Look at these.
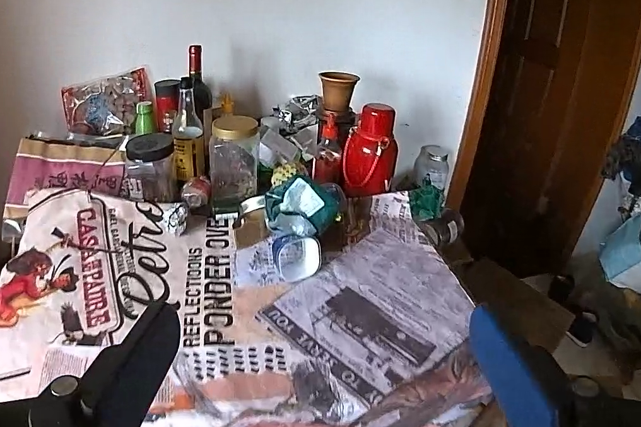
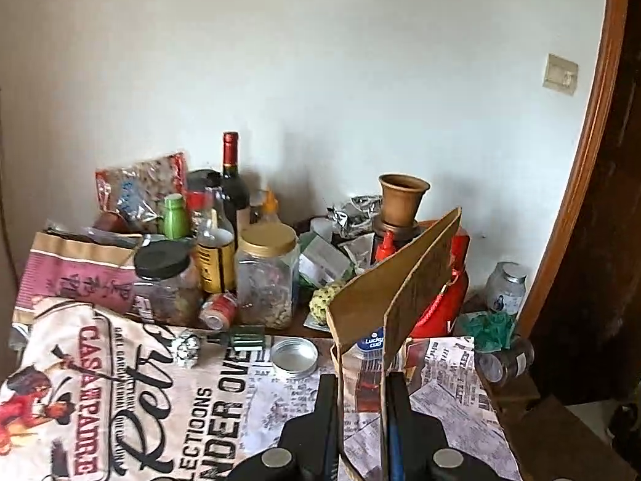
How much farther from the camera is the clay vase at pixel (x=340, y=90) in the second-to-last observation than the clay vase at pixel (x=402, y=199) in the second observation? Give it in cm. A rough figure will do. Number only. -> 17
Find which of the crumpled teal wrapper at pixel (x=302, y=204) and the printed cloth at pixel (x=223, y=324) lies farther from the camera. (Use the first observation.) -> crumpled teal wrapper
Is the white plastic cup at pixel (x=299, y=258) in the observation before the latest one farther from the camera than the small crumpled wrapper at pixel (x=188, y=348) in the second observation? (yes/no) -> yes
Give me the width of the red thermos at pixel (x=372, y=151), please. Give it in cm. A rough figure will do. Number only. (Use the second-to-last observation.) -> 10
